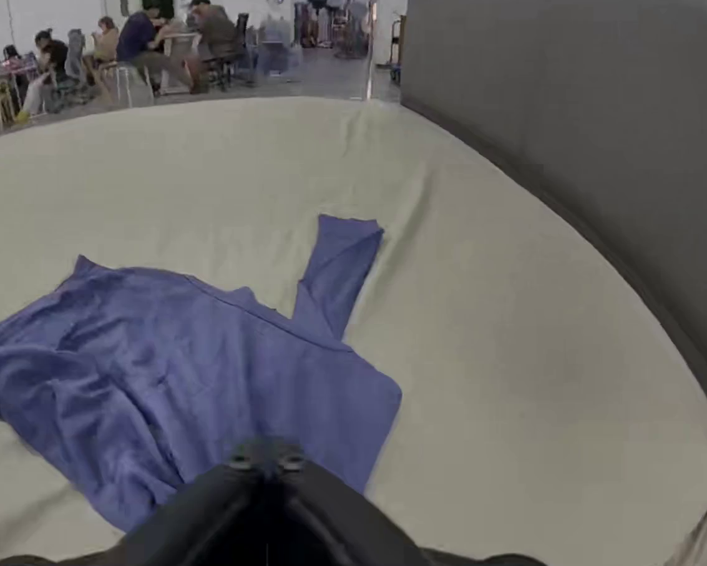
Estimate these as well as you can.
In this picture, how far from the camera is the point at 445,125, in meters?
1.014 m, roughly.
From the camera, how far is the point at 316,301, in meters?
0.371 m.
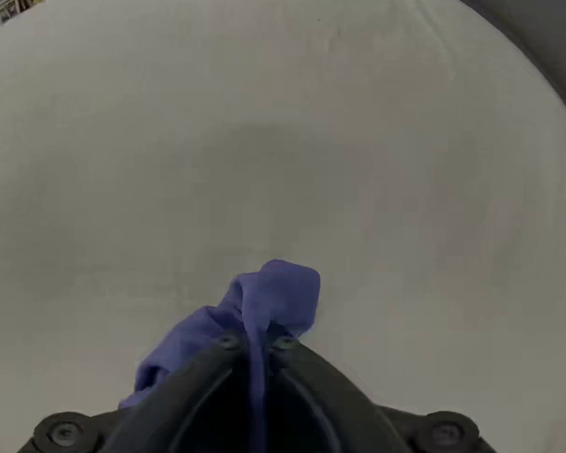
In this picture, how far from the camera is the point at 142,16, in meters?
0.252 m, roughly.
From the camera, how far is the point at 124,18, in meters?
0.250 m.
